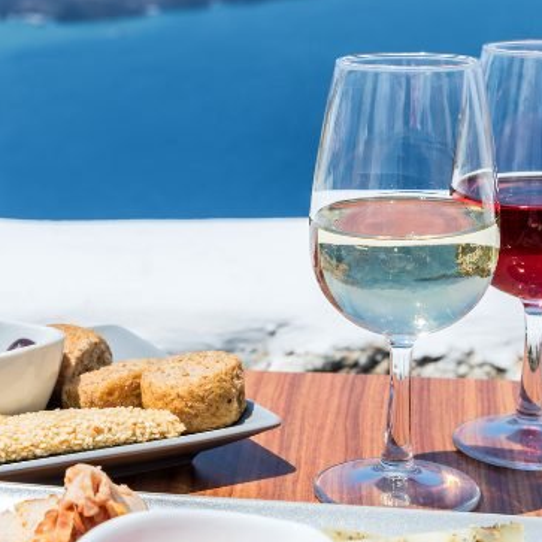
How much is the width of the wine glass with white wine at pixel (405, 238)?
61 mm
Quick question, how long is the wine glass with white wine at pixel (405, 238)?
149 mm
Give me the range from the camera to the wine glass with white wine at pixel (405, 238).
643 mm
